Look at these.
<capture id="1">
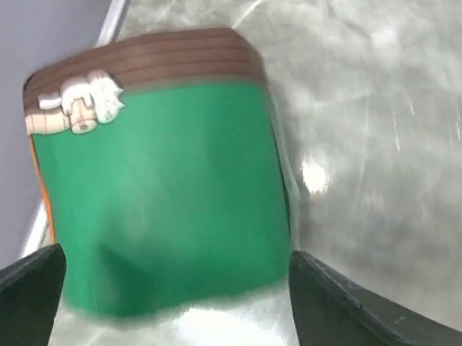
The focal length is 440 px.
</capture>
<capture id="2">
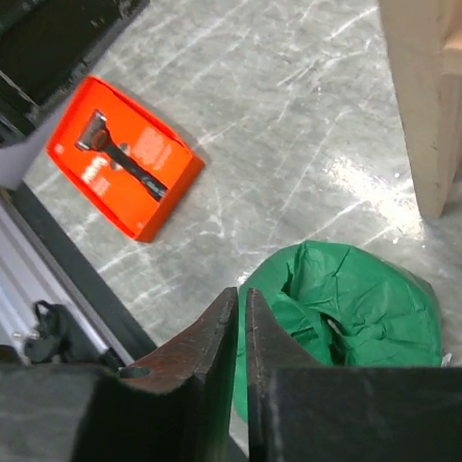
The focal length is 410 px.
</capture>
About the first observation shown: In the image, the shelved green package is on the left.
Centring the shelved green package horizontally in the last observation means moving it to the left.
